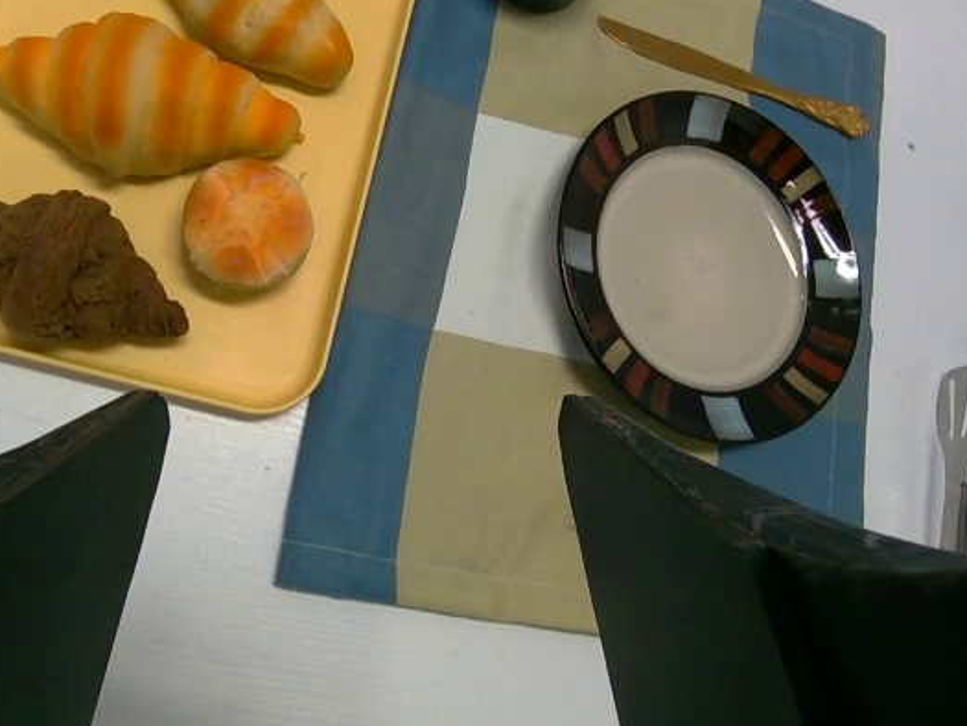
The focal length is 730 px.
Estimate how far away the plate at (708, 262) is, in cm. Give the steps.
True size ~ 22.2 cm
Edges: (632, 102), (784, 431)
Apparent size = sqrt((784 - 632)**2 + (431 - 102)**2) = 362 px
Distance = focal length * true size / apparent size = 730 * 22.2 / 362 = 44.8 cm
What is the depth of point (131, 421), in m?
0.13
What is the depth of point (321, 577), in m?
0.36
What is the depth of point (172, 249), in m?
0.38
